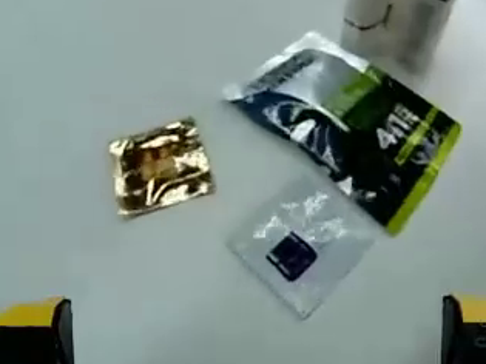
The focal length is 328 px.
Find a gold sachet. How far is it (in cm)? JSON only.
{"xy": [164, 169], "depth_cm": 20.9}
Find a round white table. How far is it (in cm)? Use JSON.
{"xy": [31, 76], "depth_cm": 27.0}
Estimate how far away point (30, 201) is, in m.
0.196
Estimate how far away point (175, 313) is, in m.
0.161
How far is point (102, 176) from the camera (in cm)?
20.7
